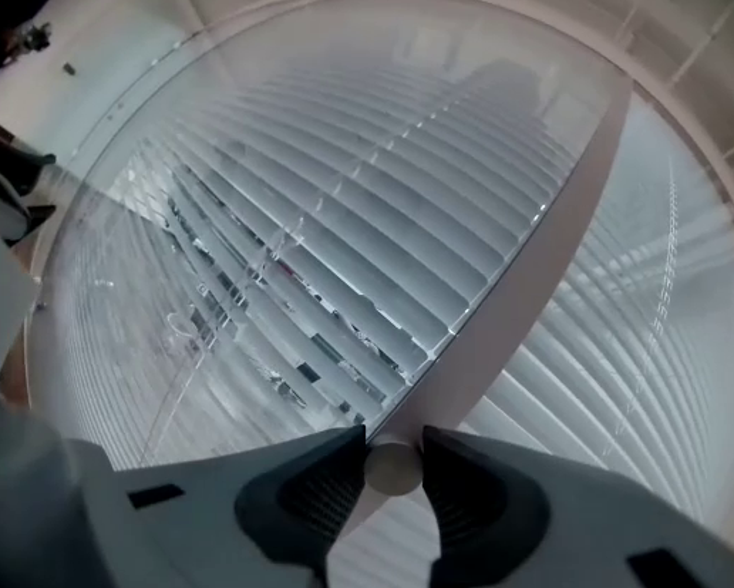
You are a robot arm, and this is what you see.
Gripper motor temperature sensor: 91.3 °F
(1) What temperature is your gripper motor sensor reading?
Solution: 91.3 °F
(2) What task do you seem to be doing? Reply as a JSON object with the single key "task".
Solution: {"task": "gripping a small round knob"}
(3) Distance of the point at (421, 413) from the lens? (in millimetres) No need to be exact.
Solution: Roughly 109 millimetres from the viewpoint.
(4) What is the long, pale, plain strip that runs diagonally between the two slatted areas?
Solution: It is a bar of the window frame.
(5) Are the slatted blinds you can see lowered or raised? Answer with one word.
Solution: Lowered
